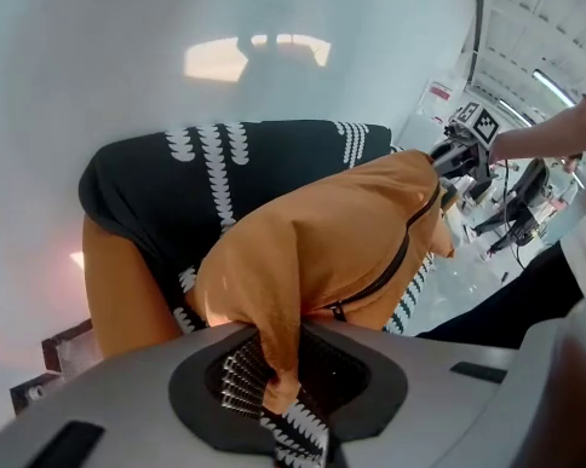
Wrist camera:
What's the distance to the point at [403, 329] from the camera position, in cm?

About 47.2 cm

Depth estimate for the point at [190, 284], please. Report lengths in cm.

About 40.5 cm

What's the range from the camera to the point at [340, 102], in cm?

About 60.6 cm

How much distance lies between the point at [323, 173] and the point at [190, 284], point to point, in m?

About 0.586 m

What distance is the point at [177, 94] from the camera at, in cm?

About 25.7 cm

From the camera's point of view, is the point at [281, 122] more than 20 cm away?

Yes

